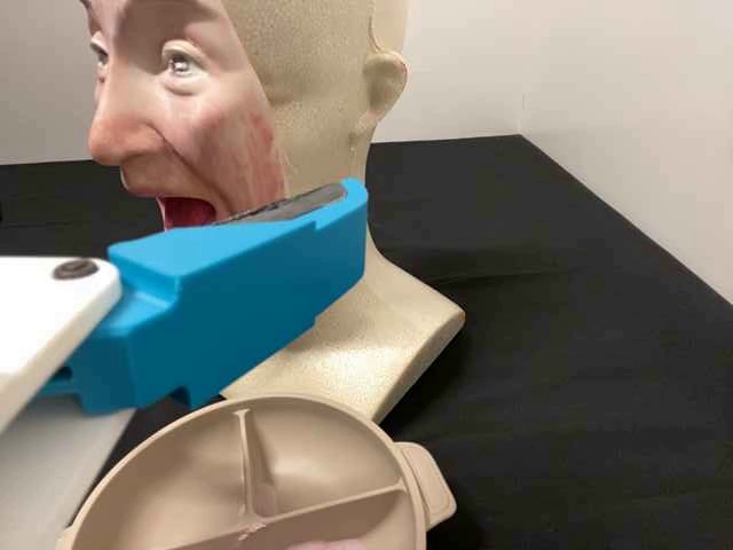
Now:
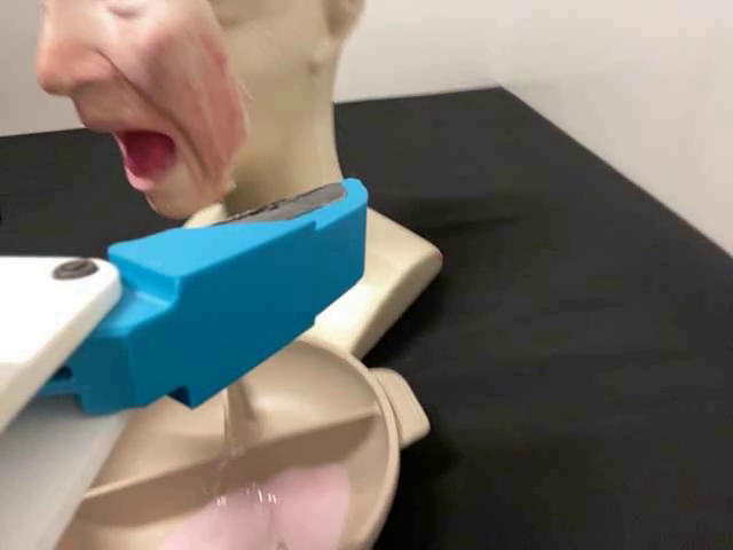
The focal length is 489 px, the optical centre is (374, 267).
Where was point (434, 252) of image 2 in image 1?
[457, 311]
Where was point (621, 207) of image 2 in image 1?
[643, 270]
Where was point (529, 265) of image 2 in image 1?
[552, 327]
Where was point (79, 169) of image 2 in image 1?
[104, 199]
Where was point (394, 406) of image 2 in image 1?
[419, 479]
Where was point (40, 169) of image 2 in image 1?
[65, 197]
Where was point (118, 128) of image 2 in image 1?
[162, 195]
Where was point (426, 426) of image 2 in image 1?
[453, 506]
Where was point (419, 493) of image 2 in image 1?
out of view
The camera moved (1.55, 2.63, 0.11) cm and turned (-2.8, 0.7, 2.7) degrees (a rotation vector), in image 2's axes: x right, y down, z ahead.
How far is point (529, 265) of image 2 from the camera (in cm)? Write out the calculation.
In image 1: (552, 327)
Lens distortion: small
With the camera's turn undone = (552, 327) rotated by (2.8, -0.7, -2.7) degrees = (547, 294)
Disparity in y = 294 - 265 = 29 px
Pixels from centre = 294 - 267 = 27 px
Depth = (focal length · move down - pixels from centre · move ahead) / disparity = (489 · 2.63 - 27 · 0.11) / 29 = (1286.07 - 2.97) / 29 = 1283.1 / 29 = 44.2 cm
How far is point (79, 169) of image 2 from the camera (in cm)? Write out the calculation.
In image 1: (104, 199)
Lens distortion: small
With the camera's turn undone = (104, 199) rotated by (2.8, -0.7, -2.7) degrees = (91, 187)
Disparity in y = 187 - 169 = 18 px
Pixels from centre = 187 - 267 = -80 px
Depth = (focal length · move down - pixels from centre · move ahead) / disparity = (489 · 2.63 - (-80) · 0.11) / 18 = (1286.07 - (-8.8)) / 18 = 1294.87 / 18 = 71.9 cm
